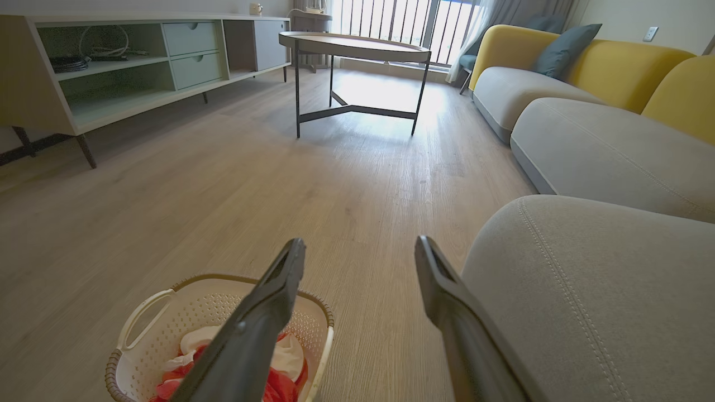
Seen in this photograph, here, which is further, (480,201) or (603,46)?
(603,46)

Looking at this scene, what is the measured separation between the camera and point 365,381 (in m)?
0.522

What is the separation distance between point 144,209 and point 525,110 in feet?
5.607

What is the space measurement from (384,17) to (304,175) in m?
3.096

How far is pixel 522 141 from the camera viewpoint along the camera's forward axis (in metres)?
1.351

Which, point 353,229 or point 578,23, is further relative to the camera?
point 578,23

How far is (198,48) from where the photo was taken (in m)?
1.433

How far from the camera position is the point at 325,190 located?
3.551 ft

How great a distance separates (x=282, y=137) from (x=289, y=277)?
149.8cm

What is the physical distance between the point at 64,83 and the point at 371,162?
1411 mm

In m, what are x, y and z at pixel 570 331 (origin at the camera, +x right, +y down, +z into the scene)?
(0.224, 0.136, 0.283)

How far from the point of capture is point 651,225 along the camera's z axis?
387 millimetres

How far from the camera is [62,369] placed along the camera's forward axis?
18.94 inches

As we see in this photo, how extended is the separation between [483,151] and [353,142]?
0.740 meters

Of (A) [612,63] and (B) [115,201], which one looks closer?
(B) [115,201]

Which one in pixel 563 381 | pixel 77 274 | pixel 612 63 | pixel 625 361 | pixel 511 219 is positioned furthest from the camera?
pixel 612 63

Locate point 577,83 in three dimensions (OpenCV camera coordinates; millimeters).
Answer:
(1519, -809, 1849)

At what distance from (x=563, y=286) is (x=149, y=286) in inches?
32.05

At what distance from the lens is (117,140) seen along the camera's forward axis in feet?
4.251

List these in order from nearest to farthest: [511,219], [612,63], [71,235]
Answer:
[511,219] < [71,235] < [612,63]

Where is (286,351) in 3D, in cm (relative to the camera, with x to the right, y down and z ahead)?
(-12.5, 27.0, 49.9)

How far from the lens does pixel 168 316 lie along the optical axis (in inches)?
18.16

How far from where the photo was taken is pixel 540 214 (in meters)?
0.421
